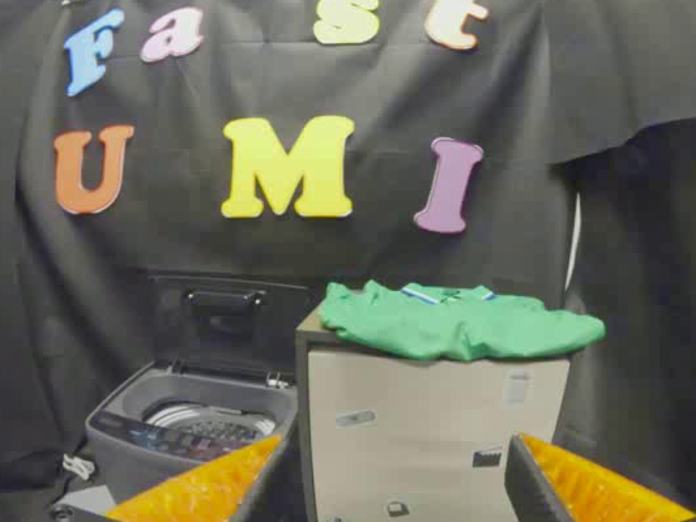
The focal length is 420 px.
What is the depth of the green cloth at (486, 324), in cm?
59.5
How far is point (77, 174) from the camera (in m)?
0.966
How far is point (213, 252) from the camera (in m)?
1.092
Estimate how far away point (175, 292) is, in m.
1.095
